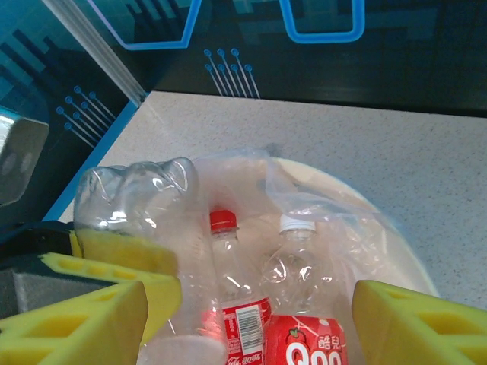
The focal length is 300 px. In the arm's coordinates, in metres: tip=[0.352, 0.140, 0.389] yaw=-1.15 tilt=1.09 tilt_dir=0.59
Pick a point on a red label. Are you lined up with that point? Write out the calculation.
Red label: pixel (300, 340)
Going straight down, the gripper lands at: (312, 345)
Error right in the image ≈ -0.007 m
Error up in the image ≈ 0.003 m
Image right, in the arm's axes = (cos(yaw), sin(yaw)) = (cos(-1.15), sin(-1.15)) = (0.408, -0.913)
Image up, in the arm's axes = (-sin(yaw), cos(yaw)) = (0.913, 0.408)
Move = error right × image right + error up × image up = -0.007 × (0.408, -0.913) + 0.003 × (0.913, 0.408) = (0.000, 0.008) m
Target = tip + move = (0.352, 0.140) + (0.000, 0.008) = (0.352, 0.148) m
Length of the move = √(0.000² + 0.008²) = 0.008 m
Lined up (within 0.02 m)? 0.008 < 0.02, so yes
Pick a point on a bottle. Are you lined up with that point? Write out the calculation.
Bottle: pixel (246, 307)
Going straight down, the gripper lands at: (312, 345)
Error right in the image ≈ -0.051 m
Error up in the image ≈ 0.031 m
Image right, in the arm's axes = (cos(yaw), sin(yaw)) = (cos(-1.15), sin(-1.15)) = (0.408, -0.913)
Image up, in the arm's axes = (-sin(yaw), cos(yaw)) = (0.913, 0.408)
Move = error right × image right + error up × image up = -0.051 × (0.408, -0.913) + 0.031 × (0.913, 0.408) = (0.007, 0.059) m
Target = tip + move = (0.352, 0.140) + (0.007, 0.059) = (0.359, 0.199) m
Length of the move = √(0.007² + 0.059²) = 0.059 m
Lined up (within 0.02 m)? 0.059 ≥ 0.02, so no
